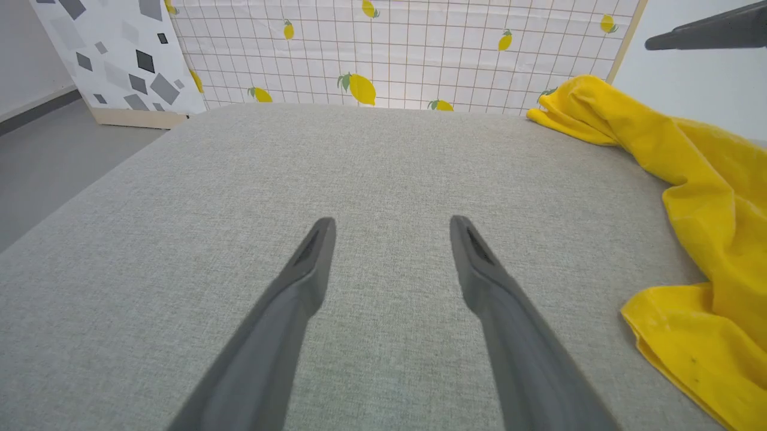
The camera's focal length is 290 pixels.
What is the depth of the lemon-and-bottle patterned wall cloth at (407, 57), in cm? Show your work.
Physical span ≈ 124.0 cm
Edge pixels: (185, 57), (615, 57)
Span in pixels = 615 - 185 = 430 px
Distance = focal length * physical span / span in pixels = 290 * 124.0 / 430 = 83.6 cm
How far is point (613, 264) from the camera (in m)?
0.186
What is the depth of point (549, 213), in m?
0.223
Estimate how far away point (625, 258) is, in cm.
19.0
